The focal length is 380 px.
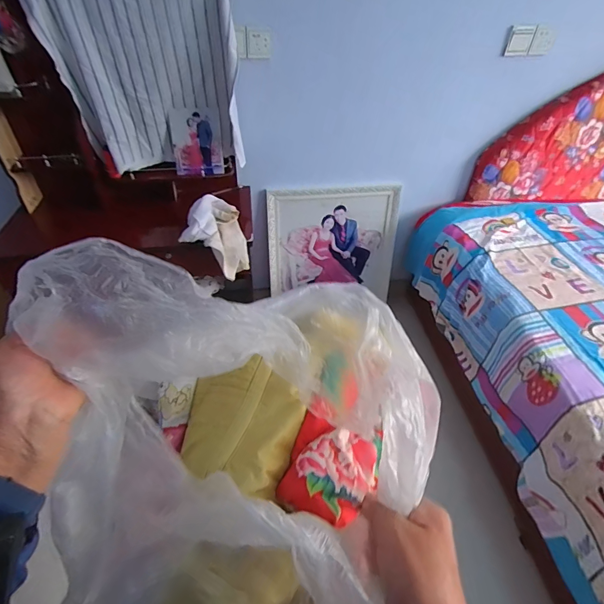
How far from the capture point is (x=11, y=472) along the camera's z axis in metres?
0.28

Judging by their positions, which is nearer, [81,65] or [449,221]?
[81,65]

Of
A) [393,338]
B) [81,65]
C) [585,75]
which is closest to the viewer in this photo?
[393,338]

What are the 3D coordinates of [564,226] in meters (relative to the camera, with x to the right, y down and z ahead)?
(1.042, -0.303, 1.538)

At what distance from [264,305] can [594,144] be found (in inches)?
66.85

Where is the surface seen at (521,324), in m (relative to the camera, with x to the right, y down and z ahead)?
(0.663, 0.067, 1.178)

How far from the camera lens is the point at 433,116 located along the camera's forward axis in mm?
1529

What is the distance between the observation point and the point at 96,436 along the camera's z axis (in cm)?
33.9

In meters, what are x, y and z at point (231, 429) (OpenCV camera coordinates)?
(-0.083, 0.147, 0.440)

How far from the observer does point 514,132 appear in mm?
1480

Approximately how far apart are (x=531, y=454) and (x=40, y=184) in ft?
6.17

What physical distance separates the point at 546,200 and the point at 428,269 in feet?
1.98

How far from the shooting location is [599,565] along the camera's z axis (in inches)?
35.66

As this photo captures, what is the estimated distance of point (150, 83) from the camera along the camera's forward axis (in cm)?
123.5

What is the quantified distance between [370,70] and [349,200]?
0.50 m

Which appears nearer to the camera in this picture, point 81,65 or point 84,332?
point 84,332

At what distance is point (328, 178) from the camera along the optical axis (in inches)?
65.54

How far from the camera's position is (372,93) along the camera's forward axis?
149.2cm

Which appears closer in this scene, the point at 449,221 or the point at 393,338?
the point at 393,338

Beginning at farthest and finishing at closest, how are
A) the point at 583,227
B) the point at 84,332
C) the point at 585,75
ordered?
the point at 583,227 > the point at 585,75 > the point at 84,332

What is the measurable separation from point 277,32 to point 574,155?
1.24 meters

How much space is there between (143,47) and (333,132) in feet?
2.51

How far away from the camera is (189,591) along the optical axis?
346mm
